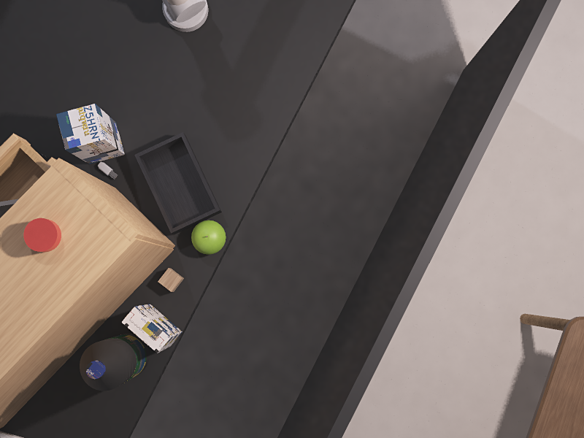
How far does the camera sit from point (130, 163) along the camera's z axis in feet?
6.176

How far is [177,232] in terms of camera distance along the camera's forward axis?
6.109 feet

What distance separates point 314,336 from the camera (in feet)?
8.218

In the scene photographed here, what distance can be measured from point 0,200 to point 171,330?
1.429 feet

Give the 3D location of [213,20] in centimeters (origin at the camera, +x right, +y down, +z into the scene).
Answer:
(-16.3, -41.3, 190.3)

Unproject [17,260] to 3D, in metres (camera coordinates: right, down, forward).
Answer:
(-0.424, 0.065, 1.413)

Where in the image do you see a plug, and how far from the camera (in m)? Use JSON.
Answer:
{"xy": [106, 170], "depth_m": 1.869}

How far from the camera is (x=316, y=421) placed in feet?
5.510

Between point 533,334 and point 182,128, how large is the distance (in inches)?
46.90

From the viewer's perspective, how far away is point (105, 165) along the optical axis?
1870mm

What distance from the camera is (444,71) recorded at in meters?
2.555

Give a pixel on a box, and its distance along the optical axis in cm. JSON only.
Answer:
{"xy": [90, 133], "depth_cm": 168.1}

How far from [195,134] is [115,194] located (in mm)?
241

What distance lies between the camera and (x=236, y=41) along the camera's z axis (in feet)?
6.233

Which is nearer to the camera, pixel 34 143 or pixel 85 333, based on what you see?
pixel 85 333

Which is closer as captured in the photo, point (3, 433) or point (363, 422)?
point (3, 433)

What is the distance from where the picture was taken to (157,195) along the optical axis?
71.85 inches

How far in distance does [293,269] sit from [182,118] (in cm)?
75.4

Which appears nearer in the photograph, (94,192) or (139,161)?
(94,192)
